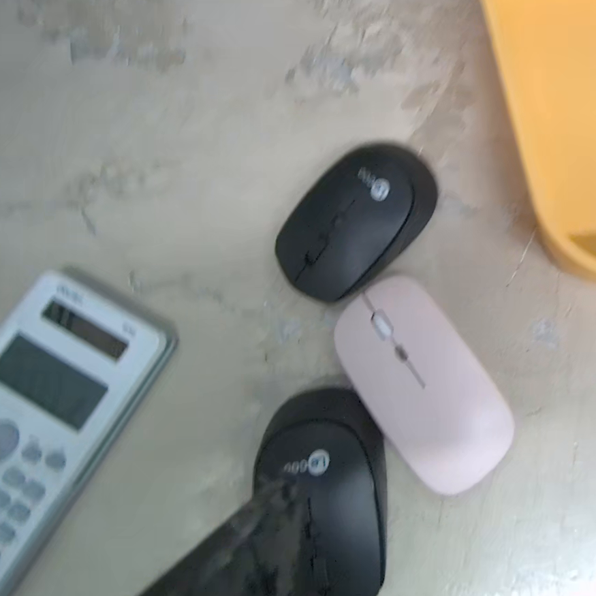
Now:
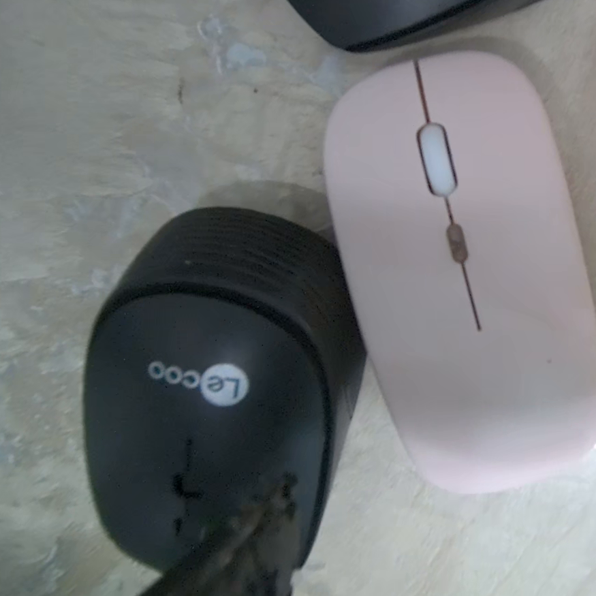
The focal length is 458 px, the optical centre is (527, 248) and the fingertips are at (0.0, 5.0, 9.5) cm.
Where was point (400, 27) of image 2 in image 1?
[351, 284]
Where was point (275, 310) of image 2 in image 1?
[333, 418]
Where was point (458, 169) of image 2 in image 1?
[392, 324]
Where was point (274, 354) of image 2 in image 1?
[336, 437]
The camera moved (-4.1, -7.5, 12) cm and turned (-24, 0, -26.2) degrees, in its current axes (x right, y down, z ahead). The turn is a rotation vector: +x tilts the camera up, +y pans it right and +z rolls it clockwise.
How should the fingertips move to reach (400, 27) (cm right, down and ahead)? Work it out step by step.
Same point in image 1: (351, 284)
Lens distortion: small, but non-square pixels can throw off triangulation
Depth ~ 9.9 cm
Right of the camera ~ -2.8 cm
Down from the camera ~ -4.5 cm
Offset = (right, down, depth) - fingertips = (-2.8, -4.5, 9.9) - (0.0, 5.0, 9.5) = (-2.8, -9.5, 0.4) cm
Between the fingers? no
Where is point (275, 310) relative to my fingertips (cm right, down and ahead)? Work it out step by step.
Same point in image 1: (333, 418)
Lens distortion: small, but non-square pixels can throw off triangulation
Depth ~ 10.1 cm
Right of the camera = (x - centre x) * depth / focal length = (275 - 527) * 10.1 / 458 = -5.6 cm
Down from the camera = (y - centre y) * depth / focal length = (310 - 248) * 10.1 / 458 = 1.4 cm
Offset = (right, down, depth) - fingertips = (-5.6, 1.4, 10.1) - (0.0, 5.0, 9.5) = (-5.6, -3.6, 0.6) cm
Between the fingers? no
